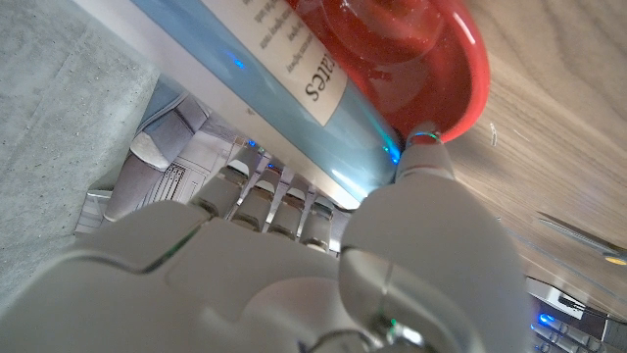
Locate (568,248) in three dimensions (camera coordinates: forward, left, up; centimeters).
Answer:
(36.7, -42.7, -10.0)

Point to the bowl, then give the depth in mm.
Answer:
(436, 49), 153 mm

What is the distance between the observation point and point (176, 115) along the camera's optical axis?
57.9cm

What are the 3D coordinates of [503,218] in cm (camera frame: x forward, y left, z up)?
(38.9, -33.6, -5.6)

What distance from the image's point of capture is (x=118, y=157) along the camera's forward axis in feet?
2.026

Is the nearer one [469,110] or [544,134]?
[469,110]

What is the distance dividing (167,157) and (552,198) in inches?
28.91

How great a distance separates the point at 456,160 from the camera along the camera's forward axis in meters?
0.286

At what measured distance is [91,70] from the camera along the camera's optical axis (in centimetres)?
44.7

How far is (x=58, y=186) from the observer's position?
49.5 cm

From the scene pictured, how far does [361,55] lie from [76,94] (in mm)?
587

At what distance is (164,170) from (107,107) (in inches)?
6.93

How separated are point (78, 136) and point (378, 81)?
2.145 feet

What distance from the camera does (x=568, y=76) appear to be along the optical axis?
0.130 metres

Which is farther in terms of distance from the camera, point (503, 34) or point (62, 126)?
point (62, 126)

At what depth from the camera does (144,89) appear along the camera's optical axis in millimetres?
592

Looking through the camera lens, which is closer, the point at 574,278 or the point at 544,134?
the point at 544,134

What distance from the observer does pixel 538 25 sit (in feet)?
0.379
